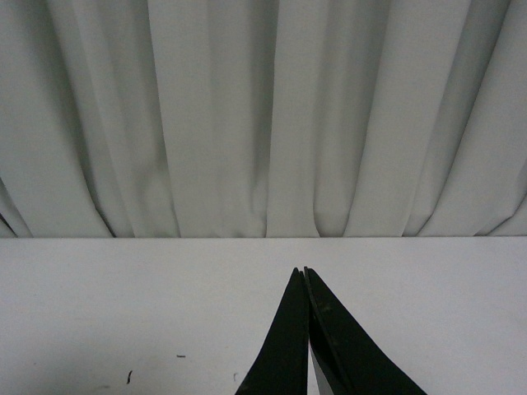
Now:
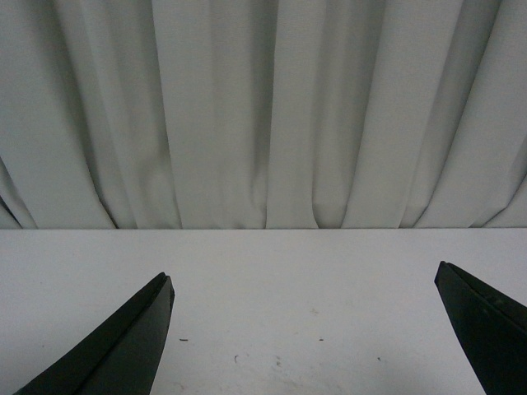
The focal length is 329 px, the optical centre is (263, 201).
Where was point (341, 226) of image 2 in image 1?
[343, 235]
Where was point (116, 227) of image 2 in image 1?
[113, 236]
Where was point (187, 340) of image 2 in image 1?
[184, 356]
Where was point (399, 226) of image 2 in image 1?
[403, 235]
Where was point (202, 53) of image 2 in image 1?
[199, 59]
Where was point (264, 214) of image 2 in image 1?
[264, 222]
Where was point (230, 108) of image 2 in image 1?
[229, 115]
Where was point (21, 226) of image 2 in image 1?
[16, 235]
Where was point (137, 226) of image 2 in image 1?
[135, 235]
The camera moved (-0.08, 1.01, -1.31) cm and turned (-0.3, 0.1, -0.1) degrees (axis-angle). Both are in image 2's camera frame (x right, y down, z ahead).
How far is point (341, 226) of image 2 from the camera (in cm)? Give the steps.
Match in image 1: (343, 235)
Lens distortion: small
Corrected for the turn = (343, 235) rotated by (0.3, -0.1, 0.1) degrees = (342, 233)
Parallax in y = 233 - 226 = 7 px, too small to triangulate
Estimated depth ~ 56.6 cm
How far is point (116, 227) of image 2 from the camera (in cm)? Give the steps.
Match in image 1: (113, 236)
Lens distortion: small
Corrected for the turn = (113, 236) rotated by (0.3, -0.1, 0.1) degrees = (112, 234)
Parallax in y = 234 - 227 = 7 px, too small to triangulate
Estimated depth ~ 57.8 cm
